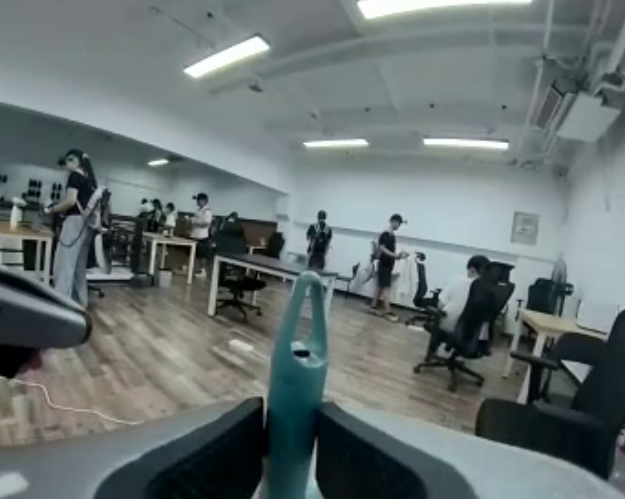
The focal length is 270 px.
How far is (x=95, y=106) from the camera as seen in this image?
2.898 meters

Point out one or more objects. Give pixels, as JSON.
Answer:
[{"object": "teal broom handle", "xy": [295, 339]}]

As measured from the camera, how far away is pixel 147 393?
136.0 cm

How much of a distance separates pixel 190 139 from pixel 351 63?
2.799 m

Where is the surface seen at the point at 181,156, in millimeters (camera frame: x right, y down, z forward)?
(-2144, -1582, 4225)

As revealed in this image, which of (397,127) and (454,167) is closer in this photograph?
(397,127)

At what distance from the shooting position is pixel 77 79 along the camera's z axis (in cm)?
257.6

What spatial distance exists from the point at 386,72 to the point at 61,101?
4249 mm

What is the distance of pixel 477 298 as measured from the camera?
6.857 ft

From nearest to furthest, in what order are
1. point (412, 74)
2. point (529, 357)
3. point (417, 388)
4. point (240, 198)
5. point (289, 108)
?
1. point (529, 357)
2. point (417, 388)
3. point (412, 74)
4. point (289, 108)
5. point (240, 198)

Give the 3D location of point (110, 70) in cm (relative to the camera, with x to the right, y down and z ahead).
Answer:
(-269.4, -252.5, 289.9)

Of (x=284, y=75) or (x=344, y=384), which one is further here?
(x=284, y=75)

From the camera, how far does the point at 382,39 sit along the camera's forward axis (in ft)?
9.082

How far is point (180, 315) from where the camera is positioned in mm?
2869

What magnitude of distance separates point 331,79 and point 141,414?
4520 mm

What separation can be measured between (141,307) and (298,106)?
4052 millimetres

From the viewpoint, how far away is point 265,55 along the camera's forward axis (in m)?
3.455

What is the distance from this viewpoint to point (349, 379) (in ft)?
6.985
